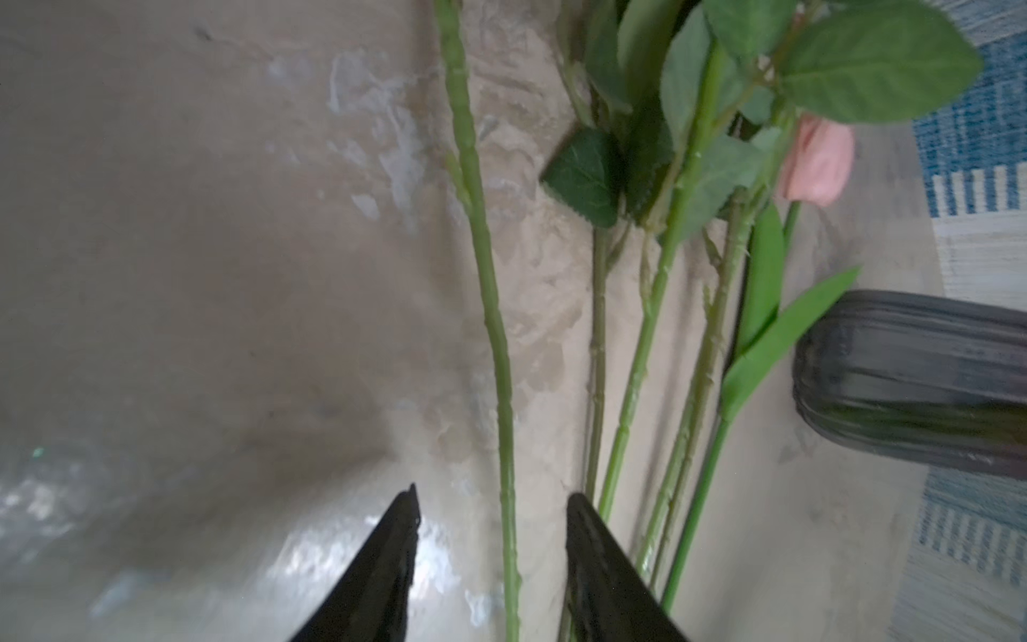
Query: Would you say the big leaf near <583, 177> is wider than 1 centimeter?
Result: yep
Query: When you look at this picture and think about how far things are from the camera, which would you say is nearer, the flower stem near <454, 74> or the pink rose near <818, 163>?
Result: the flower stem
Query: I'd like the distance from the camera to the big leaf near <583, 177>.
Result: roughly 5.1 inches
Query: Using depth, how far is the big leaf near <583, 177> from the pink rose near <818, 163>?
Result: roughly 5.7 inches
